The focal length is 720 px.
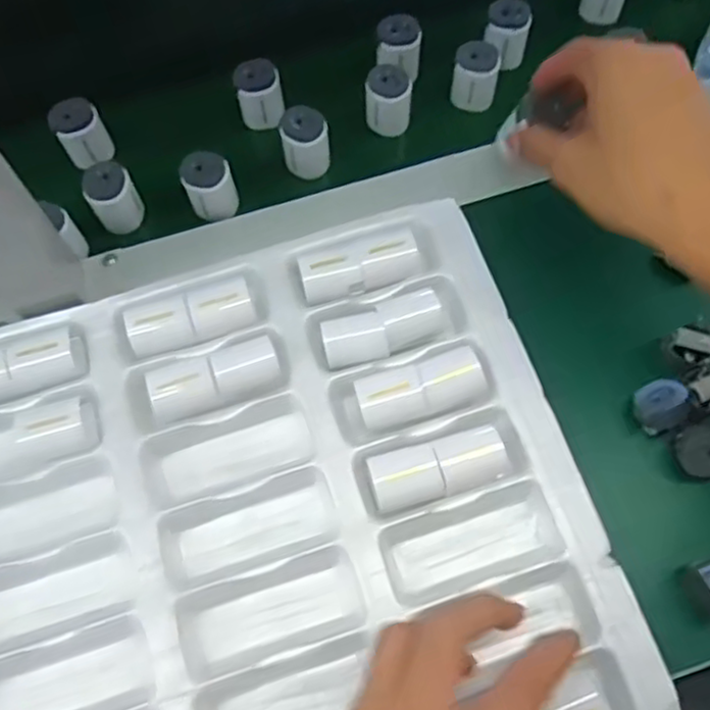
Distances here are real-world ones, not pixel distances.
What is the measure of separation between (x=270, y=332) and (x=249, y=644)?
0.168 meters

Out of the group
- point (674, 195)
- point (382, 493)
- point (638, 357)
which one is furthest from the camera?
point (638, 357)

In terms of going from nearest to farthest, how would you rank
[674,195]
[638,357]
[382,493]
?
[674,195], [382,493], [638,357]

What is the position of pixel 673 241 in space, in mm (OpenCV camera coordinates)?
(151, -54, 339)

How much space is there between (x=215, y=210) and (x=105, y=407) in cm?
14.9

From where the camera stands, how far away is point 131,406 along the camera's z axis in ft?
1.327

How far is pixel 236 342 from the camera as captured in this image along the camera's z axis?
1.343ft

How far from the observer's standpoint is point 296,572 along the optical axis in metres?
0.383

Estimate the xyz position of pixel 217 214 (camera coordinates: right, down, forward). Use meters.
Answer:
(-0.091, -0.093, 0.474)

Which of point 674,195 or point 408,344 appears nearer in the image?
point 674,195

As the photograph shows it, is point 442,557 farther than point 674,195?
Yes

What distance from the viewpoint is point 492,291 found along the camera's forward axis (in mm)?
422

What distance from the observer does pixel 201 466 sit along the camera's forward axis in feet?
1.293

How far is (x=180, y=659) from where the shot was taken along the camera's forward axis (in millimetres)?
353

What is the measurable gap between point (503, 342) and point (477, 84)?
7.53 inches

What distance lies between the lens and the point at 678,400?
1.290ft

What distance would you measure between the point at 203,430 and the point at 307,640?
12.5 cm

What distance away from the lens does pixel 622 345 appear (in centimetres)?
44.7

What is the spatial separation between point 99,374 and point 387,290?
0.174 metres

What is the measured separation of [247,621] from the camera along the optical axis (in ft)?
1.220

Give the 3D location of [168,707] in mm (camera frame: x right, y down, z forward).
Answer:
(-90, 170, 344)

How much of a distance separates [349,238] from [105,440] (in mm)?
183

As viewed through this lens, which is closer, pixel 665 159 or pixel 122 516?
pixel 665 159
